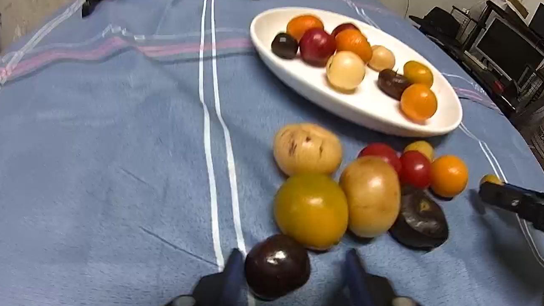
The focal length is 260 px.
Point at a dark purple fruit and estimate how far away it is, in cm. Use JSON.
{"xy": [278, 263], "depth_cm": 10.9}
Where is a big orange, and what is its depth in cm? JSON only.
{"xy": [350, 40], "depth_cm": 23.6}
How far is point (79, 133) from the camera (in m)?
0.141
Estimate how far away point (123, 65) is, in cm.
18.1
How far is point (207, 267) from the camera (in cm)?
11.9
